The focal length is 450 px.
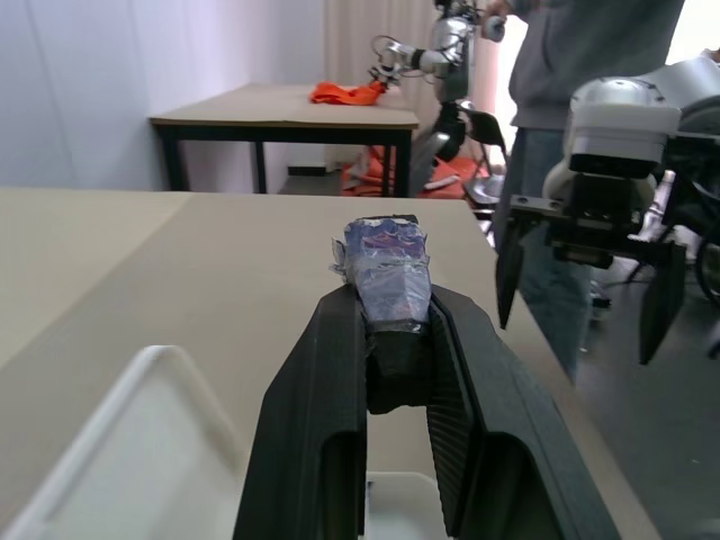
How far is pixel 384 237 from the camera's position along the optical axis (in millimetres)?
100

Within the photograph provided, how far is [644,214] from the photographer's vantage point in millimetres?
259

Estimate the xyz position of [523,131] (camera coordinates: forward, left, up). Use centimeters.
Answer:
(94.3, -34.9, 30.1)

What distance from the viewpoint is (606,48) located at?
85.6 cm

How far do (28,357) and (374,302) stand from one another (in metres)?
0.349

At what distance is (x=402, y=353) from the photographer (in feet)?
0.262

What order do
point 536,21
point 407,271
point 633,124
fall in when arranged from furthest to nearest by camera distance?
point 536,21
point 633,124
point 407,271

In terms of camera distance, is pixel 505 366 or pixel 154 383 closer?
pixel 505 366

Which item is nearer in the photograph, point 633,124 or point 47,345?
point 633,124

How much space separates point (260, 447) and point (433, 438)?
0.106ft

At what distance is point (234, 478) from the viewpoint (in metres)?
0.224

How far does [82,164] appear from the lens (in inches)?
35.86

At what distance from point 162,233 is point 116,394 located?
426 millimetres

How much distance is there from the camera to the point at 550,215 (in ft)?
0.907

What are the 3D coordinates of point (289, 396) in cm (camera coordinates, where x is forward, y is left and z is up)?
(6.7, 1.0, -1.9)

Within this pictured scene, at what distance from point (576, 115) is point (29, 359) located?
40.2cm

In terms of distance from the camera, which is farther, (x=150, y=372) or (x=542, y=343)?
(x=542, y=343)

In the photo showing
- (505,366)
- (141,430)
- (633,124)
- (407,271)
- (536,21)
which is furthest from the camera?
(536,21)

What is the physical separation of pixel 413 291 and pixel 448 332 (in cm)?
1.4

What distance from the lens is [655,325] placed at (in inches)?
9.25

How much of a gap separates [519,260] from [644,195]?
7.8cm

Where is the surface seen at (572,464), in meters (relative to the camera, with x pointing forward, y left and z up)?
(0.059, -0.028, -0.026)

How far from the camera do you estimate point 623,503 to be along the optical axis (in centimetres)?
21.8
